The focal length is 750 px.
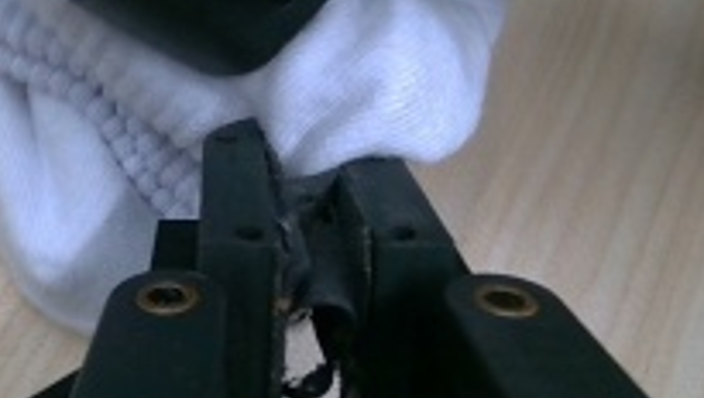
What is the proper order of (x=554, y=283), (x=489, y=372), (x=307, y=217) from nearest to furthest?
1. (x=489, y=372)
2. (x=307, y=217)
3. (x=554, y=283)

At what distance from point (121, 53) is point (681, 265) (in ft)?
0.394

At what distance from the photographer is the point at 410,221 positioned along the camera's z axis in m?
0.078

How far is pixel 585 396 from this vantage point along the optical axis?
0.192 ft

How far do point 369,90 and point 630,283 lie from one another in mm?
86

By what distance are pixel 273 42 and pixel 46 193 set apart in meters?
0.040

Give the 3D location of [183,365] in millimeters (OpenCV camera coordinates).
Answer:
(-13, 13, 56)

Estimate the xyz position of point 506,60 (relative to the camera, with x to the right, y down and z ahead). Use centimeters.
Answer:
(3.2, -2.9, 16.2)

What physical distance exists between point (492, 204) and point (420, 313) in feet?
0.255

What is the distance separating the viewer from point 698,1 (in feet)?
0.614

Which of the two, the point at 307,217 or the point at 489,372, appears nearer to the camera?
the point at 489,372

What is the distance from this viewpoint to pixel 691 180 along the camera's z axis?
0.168 metres

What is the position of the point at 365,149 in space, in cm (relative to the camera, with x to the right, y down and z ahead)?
(0.1, -0.6, 9.1)

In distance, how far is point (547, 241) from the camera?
0.495 feet

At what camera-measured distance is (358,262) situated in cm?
7.9

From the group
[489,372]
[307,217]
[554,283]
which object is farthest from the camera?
[554,283]

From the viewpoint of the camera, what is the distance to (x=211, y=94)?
9.1 cm

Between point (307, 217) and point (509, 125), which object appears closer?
point (307, 217)

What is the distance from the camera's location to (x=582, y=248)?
0.153m

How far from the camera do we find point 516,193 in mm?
152

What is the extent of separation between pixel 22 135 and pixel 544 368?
0.266ft

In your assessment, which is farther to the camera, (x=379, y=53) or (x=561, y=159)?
(x=561, y=159)
